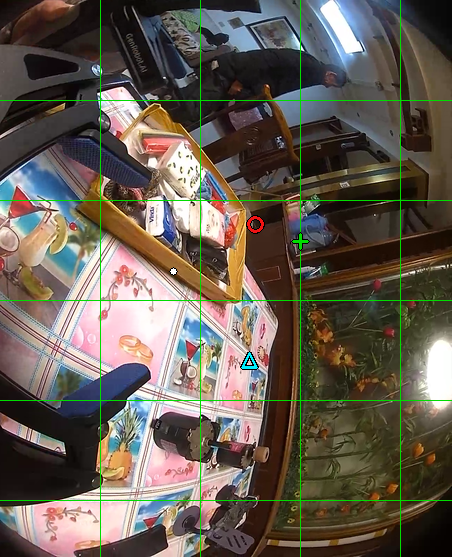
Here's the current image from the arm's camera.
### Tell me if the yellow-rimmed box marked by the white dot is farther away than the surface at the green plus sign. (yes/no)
no

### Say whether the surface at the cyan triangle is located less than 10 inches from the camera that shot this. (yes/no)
no

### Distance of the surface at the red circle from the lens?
90.2 inches

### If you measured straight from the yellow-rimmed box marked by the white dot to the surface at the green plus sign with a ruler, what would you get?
64.3 inches

